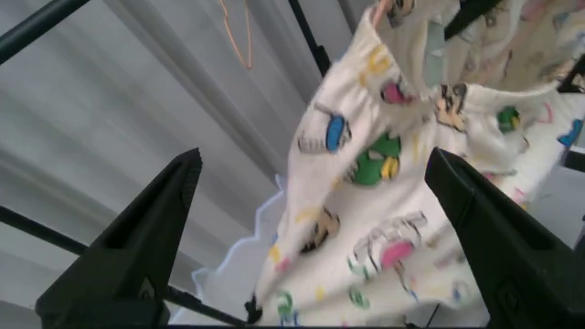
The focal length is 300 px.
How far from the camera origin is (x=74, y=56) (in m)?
0.842

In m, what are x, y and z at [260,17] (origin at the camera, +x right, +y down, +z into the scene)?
(-0.107, -0.579, 1.139)

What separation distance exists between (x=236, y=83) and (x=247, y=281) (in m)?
0.837

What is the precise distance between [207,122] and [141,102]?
245 millimetres

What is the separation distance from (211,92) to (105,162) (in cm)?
44.1

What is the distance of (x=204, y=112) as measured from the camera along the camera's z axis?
3.725ft

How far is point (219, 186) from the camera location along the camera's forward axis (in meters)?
1.302

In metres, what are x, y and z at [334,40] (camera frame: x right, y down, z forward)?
(0.216, -0.602, 1.401)

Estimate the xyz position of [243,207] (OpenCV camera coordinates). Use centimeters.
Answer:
(-21.5, 19.5, 141.5)

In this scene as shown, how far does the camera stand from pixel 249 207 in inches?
56.86

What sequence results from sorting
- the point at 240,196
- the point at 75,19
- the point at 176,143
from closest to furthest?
the point at 75,19, the point at 176,143, the point at 240,196

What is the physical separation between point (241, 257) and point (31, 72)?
1007mm

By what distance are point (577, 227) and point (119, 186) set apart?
58.39 inches

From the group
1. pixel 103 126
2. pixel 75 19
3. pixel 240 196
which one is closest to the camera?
pixel 75 19

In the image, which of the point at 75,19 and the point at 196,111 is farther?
the point at 196,111

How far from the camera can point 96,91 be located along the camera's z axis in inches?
35.69

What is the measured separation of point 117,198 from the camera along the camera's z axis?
105.7cm

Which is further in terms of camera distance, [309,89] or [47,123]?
[309,89]

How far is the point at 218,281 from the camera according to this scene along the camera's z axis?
1.343 metres

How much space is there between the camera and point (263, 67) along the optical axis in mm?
1212

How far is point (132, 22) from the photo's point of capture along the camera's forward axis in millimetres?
891

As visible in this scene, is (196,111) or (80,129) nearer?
(80,129)

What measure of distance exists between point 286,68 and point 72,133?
825 mm
